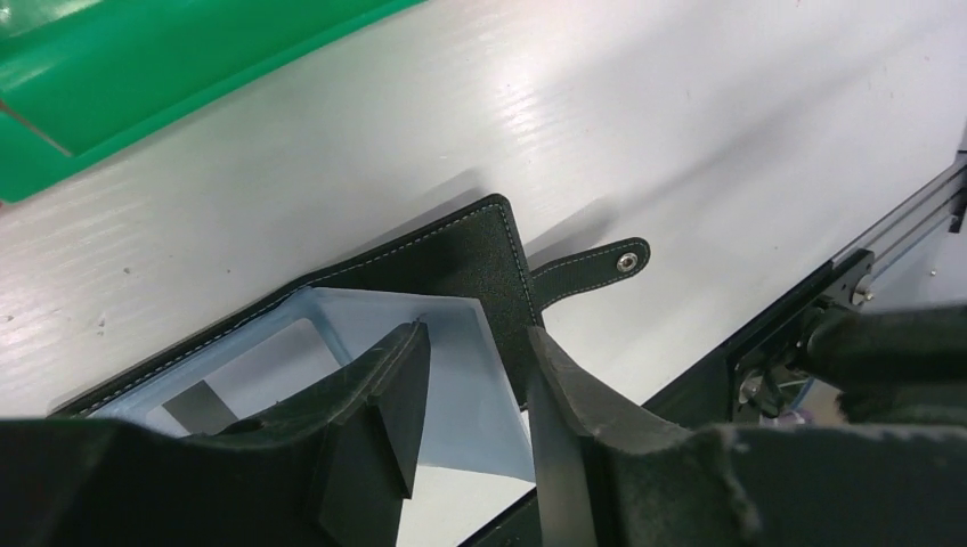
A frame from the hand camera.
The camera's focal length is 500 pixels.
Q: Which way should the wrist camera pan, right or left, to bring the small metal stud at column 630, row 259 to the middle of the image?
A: right
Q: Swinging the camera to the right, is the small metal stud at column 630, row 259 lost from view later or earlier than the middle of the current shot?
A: later
